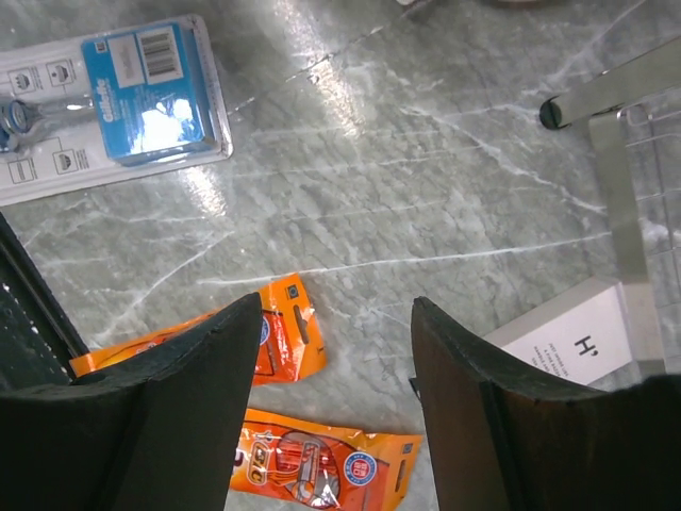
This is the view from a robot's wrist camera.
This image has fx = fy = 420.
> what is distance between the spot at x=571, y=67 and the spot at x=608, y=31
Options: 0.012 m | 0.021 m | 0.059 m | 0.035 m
0.035 m
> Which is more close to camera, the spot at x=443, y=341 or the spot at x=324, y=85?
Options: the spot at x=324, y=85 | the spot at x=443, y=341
the spot at x=443, y=341
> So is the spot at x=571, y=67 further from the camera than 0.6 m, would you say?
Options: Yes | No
No
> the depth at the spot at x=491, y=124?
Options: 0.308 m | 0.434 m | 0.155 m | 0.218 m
0.308 m
